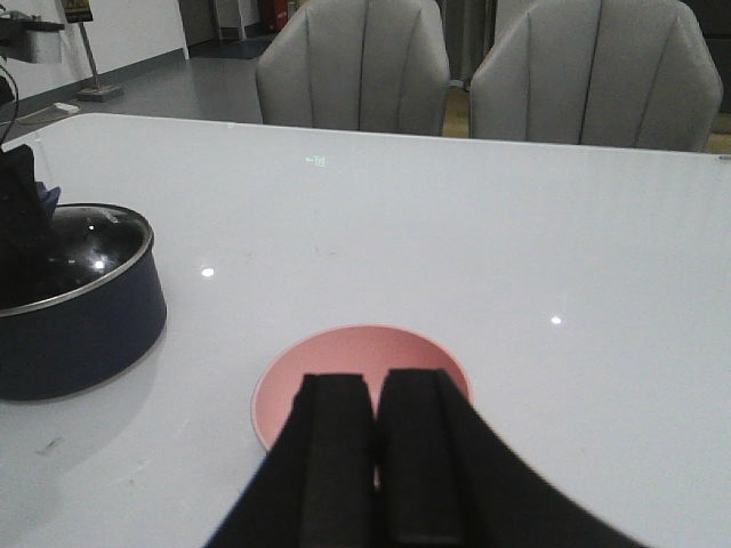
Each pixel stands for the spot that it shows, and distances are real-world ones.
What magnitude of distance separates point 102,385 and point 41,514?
0.113m

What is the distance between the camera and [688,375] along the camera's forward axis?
0.431 meters

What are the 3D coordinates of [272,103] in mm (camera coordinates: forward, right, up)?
(1376, -219, 385)

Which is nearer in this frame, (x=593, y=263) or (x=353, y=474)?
(x=353, y=474)

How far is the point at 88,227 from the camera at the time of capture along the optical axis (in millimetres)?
474

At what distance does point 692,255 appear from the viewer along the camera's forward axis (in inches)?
22.67

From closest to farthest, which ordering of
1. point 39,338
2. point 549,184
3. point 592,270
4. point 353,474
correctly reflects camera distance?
point 353,474
point 39,338
point 592,270
point 549,184

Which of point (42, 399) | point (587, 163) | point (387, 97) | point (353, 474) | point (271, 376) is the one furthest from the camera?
point (387, 97)

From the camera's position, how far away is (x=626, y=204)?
67.7 centimetres

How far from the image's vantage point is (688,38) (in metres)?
1.084

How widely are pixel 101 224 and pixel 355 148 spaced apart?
0.474 meters

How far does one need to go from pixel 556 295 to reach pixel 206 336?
0.321 meters

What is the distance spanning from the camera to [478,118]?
3.949 feet

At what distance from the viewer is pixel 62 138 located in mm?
973

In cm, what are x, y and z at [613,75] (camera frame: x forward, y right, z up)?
(118.0, 52.4, 38.5)

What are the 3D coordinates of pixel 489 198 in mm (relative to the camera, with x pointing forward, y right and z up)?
(712, 161, 80)

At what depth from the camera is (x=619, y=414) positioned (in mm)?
399

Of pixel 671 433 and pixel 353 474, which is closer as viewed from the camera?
pixel 353 474

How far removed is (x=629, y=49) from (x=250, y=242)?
3.086ft

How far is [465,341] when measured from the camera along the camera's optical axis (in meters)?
0.474

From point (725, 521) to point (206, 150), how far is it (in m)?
0.807

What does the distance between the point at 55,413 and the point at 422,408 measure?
40.9 centimetres

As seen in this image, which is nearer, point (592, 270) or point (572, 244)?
point (592, 270)
